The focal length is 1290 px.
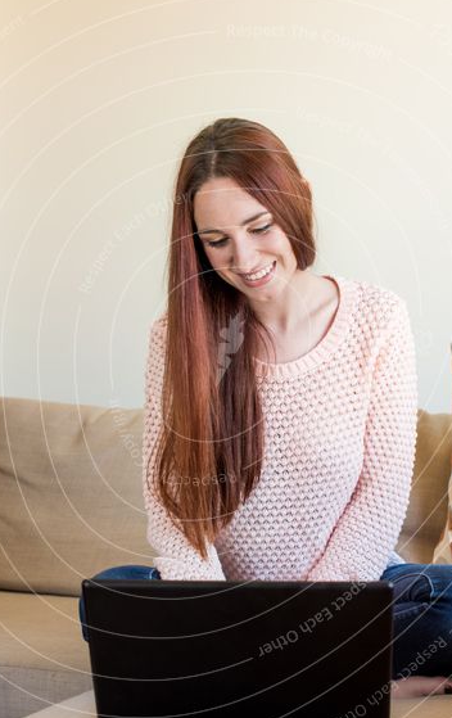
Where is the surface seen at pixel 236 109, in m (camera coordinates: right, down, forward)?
(0.02, -0.57, 2.97)

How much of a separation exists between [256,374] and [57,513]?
83 cm

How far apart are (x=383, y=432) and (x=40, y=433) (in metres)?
1.08

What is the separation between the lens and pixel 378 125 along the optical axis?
2793mm

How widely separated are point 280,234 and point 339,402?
0.90ft

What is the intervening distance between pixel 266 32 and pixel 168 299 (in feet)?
3.89

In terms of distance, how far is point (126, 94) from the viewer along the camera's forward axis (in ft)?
10.2

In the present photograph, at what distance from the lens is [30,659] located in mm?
2140

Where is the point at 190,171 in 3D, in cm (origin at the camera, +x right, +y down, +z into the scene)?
(-5, -28, 194)

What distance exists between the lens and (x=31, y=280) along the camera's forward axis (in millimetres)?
3285

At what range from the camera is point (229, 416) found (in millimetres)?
1972

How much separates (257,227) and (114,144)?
1.32 metres

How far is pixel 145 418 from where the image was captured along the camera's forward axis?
2.05 meters

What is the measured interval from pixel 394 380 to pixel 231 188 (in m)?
0.39

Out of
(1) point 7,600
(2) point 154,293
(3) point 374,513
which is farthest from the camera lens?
(2) point 154,293

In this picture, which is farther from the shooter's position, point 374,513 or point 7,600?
point 7,600

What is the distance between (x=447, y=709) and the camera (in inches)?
65.1

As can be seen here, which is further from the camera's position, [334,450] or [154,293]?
[154,293]

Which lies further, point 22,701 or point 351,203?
point 351,203

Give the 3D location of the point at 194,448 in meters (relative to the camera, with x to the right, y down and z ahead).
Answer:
(-0.05, 0.14, 1.94)

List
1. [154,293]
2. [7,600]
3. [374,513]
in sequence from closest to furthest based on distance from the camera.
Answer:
[374,513] → [7,600] → [154,293]

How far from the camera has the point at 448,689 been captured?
1769 mm

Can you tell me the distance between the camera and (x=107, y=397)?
10.4 feet
